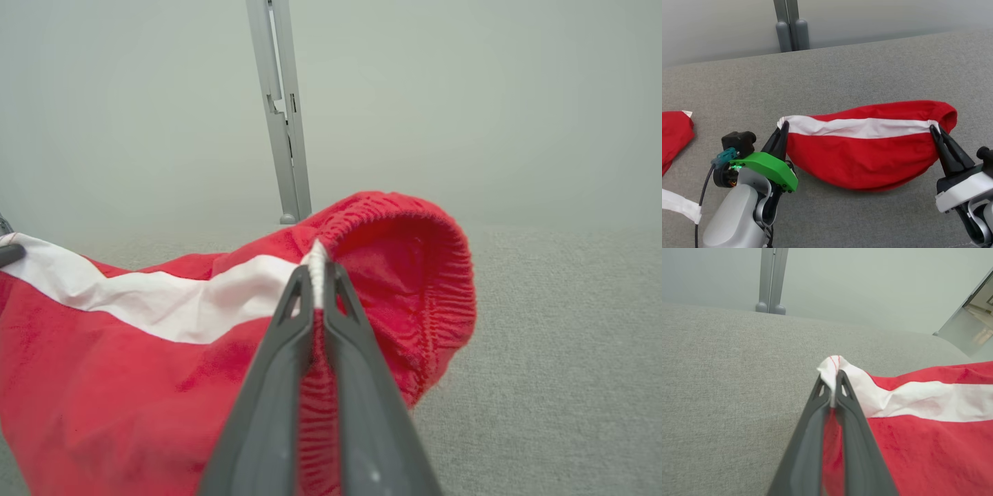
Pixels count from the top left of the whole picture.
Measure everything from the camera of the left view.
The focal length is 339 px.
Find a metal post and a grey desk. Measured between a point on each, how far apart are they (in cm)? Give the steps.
Metal post: pixel (282, 138), depth ≈ 71.6 cm
Grey desk: pixel (590, 359), depth ≈ 23.3 cm
Gap in the image plane ≈ 39.7 cm
Depth gap = 71.6 - 23.3 = 48.3 cm
Straight-line distance = sqrt(gap in the image plane^2 + depth gap^2) = sqrt(39.7^2 + 48.3^2) = 62.5 cm
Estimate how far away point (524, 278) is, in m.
0.32
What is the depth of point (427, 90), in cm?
60.5
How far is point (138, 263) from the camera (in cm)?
41.0
